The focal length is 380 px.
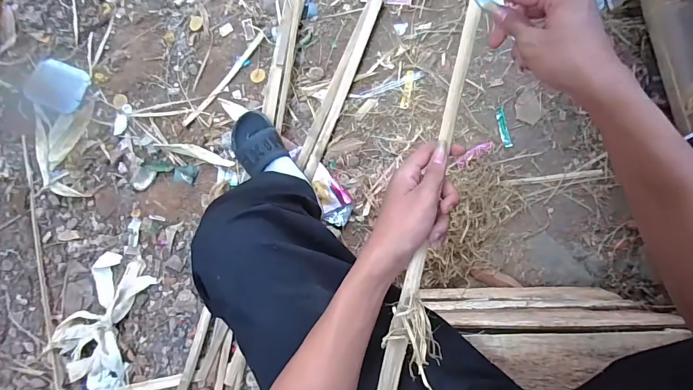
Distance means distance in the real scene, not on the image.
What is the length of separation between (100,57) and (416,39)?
0.818 metres

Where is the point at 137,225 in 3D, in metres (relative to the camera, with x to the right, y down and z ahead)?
(-0.515, 0.076, 0.928)

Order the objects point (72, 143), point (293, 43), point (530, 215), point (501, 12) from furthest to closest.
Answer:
point (72, 143)
point (293, 43)
point (530, 215)
point (501, 12)

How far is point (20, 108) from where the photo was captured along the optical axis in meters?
1.018

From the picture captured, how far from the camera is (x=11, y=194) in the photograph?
1.001 metres

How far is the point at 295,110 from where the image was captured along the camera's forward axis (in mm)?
911

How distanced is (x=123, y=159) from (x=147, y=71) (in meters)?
0.231

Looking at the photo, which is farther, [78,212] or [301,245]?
[78,212]

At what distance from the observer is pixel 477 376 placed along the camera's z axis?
1.400 feet

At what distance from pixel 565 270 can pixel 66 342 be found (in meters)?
1.148

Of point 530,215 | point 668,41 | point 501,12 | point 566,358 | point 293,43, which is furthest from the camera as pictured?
point 293,43

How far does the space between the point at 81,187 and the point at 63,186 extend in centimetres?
5.0

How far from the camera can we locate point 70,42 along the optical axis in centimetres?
100.1

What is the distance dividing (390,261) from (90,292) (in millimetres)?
921

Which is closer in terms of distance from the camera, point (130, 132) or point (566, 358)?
point (566, 358)

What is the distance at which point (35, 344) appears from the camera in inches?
37.14

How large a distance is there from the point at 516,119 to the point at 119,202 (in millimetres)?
975

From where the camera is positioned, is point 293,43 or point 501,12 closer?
point 501,12

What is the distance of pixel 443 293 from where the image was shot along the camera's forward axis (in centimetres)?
72.5

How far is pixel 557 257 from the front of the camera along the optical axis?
78.8cm

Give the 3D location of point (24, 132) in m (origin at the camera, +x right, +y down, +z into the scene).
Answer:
(-0.868, -0.170, 1.015)

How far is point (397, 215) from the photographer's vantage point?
1.164ft

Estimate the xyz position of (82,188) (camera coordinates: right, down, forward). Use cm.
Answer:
(-67.9, -1.7, 96.8)
